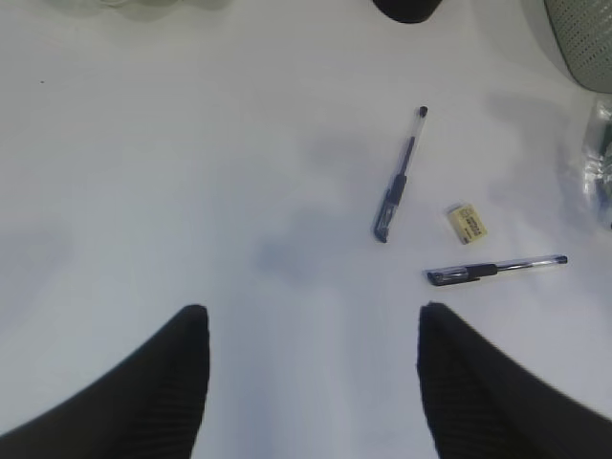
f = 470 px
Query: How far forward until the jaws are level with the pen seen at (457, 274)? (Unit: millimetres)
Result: Still 265 millimetres.
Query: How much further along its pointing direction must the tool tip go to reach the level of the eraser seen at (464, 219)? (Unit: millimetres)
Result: It's 298 millimetres.
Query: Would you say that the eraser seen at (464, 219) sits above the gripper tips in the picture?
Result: Yes.
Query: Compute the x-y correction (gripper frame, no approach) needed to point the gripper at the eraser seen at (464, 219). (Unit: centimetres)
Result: Go 13.9 centimetres right and 8.7 centimetres down.
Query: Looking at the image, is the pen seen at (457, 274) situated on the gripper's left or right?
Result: My answer: right.
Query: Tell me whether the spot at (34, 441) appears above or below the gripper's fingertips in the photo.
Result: The spot at (34, 441) appears below the gripper's fingertips in the photo.
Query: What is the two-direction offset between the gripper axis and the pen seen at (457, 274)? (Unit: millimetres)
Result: The gripper should go 128 millimetres right and 126 millimetres down.
